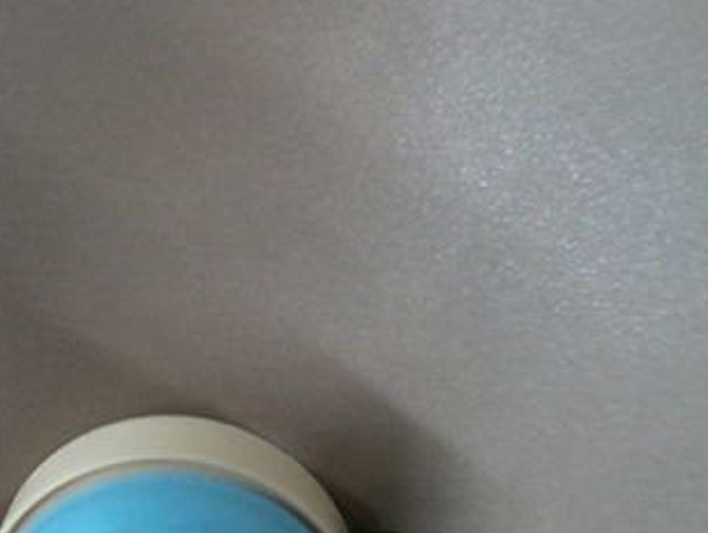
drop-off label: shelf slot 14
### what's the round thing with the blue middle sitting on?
it looks to be sitting on a plain grey-brown surface.

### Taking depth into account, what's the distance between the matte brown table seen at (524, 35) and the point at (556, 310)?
approx. 0.044 m

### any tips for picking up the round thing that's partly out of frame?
move the camera to see all of it first

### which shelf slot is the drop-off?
the drop-off is shelf slot 14.

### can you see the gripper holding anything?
no, no grip visible

